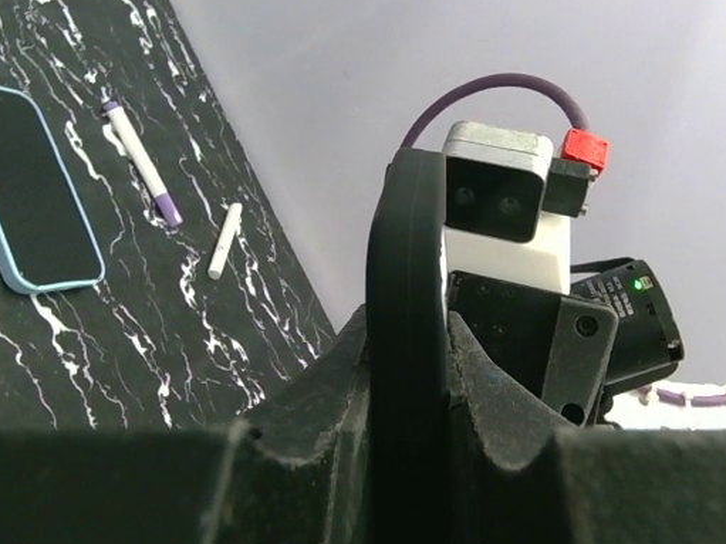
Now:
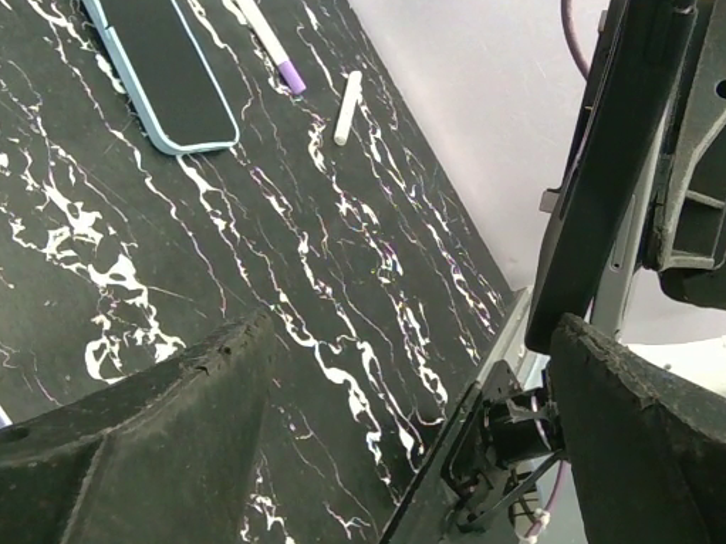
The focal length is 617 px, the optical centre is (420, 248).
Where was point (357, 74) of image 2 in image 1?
[237, 206]
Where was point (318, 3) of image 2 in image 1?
[204, 135]
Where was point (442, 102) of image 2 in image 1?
[322, 235]
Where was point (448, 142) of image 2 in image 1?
[325, 274]
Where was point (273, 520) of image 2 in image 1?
out of view
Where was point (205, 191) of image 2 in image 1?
[59, 332]
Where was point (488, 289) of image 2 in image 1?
hidden
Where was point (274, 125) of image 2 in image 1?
[145, 259]
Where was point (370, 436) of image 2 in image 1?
out of view
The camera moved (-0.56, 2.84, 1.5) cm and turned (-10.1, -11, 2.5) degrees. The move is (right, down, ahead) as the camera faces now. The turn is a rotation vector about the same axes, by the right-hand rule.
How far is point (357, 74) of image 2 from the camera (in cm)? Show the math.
Same point in image 1: (237, 206)
Lens distortion: small
Without the rotation = (237, 206) rotated by (10.1, 11, -2.5) degrees = (354, 103)
Disparity in y = 103 - 74 = 29 px
Pixels from centre = 103 - 248 = -145 px
Depth = (focal length · move down - pixels from centre · move ahead) / disparity = (617 · 2.84 - (-145) · 1.5) / 29 = (1752.28 - (-217.5)) / 29 = 1969.78 / 29 = 67.9 cm
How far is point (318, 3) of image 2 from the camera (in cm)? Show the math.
Same point in image 1: (204, 135)
Lens distortion: small
Without the rotation = (204, 135) rotated by (10.1, 11, -2.5) degrees = (316, 33)
Disparity in y = 33 - 3 = 30 px
Pixels from centre = 33 - 248 = -215 px
Depth = (focal length · move down - pixels from centre · move ahead) / disparity = (617 · 2.84 - (-215) · 1.5) / 30 = (1752.28 - (-322.5)) / 30 = 2074.78 / 30 = 69.2 cm
